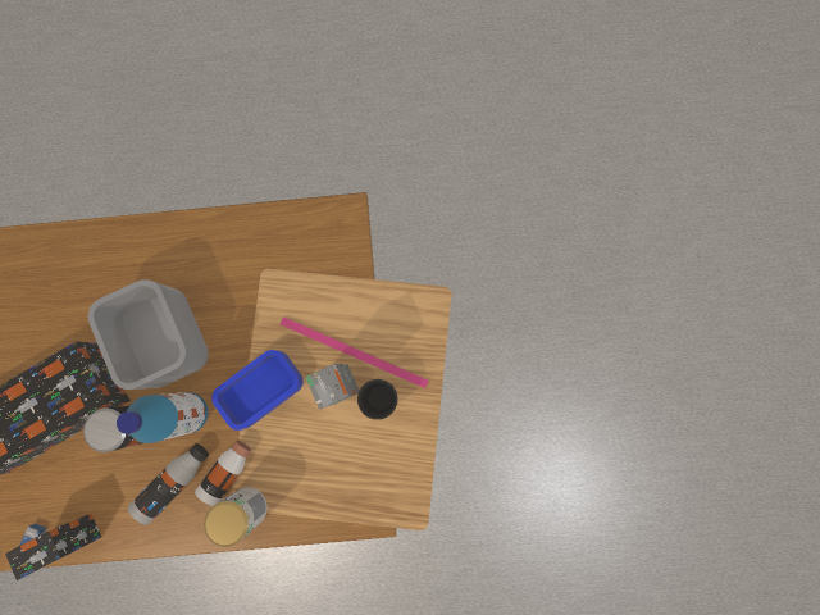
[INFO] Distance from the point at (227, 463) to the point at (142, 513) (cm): 15.6
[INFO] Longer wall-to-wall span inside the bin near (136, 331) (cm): 13.6
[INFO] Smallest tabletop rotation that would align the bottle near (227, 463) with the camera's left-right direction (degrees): 55
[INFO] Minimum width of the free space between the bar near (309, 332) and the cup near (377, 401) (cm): 2.0
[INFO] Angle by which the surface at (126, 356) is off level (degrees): 90
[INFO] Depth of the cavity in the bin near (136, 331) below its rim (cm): 9.5
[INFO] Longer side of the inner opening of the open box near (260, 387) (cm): 12.0
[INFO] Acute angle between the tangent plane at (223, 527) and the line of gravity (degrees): 90
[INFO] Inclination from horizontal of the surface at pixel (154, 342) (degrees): 0
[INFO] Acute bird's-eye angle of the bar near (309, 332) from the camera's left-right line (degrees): 24
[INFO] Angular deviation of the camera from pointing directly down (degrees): 6
